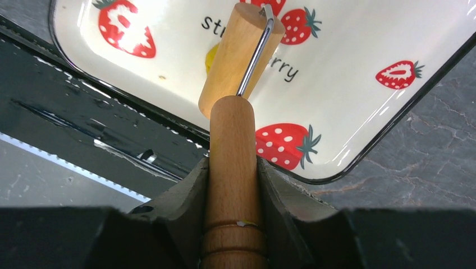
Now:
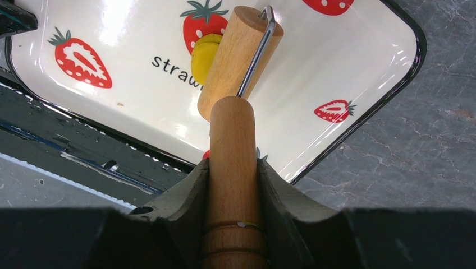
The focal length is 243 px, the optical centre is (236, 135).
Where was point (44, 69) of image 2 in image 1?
[87, 38]
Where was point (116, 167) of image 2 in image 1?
[153, 158]
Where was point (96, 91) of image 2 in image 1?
[138, 62]
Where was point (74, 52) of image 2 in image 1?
[119, 16]
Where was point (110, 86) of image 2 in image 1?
[153, 55]
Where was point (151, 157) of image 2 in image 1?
[194, 143]
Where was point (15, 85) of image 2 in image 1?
[55, 62]
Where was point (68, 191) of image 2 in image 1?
[98, 191]
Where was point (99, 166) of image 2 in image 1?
[135, 157]
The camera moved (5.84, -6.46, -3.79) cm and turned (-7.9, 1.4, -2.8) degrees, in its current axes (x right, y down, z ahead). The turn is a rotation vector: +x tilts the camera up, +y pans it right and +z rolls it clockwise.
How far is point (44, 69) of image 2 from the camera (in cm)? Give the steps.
Match in image 1: (87, 38)
Lens distortion: small
Without the rotation = (87, 38) rotated by (7.9, -1.4, 2.8) degrees = (74, -14)
Parallax in y = -14 - 69 = -83 px
Pixels from centre = -14 - 135 = -149 px
Depth = (focal length · move down - pixels from centre · move ahead) / parallax = (243 · (-6.46) - (-149) · (-3.79)) / (-83) = (-1569.78 - 564.71) / (-83) = -2134.49 / (-83) = 25.7 cm
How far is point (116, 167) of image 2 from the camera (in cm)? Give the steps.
Match in image 1: (153, 158)
Lens distortion: small
Without the rotation = (153, 158) rotated by (7.9, -1.4, 2.8) degrees = (146, 120)
Parallax in y = 120 - 167 = -47 px
Pixels from centre = 120 - 135 = -15 px
Depth = (focal length · move down - pixels from centre · move ahead) / parallax = (243 · (-6.46) - (-15) · (-3.79)) / (-47) = (-1569.78 - 56.85) / (-47) = -1626.63 / (-47) = 34.6 cm
